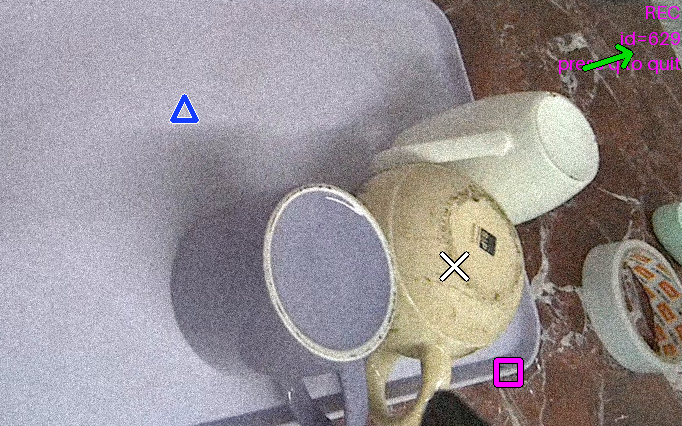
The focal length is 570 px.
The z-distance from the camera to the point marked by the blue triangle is 34.1 cm.
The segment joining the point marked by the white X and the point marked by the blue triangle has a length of 16.9 cm.
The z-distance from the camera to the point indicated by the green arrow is 70.1 cm.
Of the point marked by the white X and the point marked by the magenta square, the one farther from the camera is the point marked by the magenta square.
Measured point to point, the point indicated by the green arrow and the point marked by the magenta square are 41.1 cm apart.
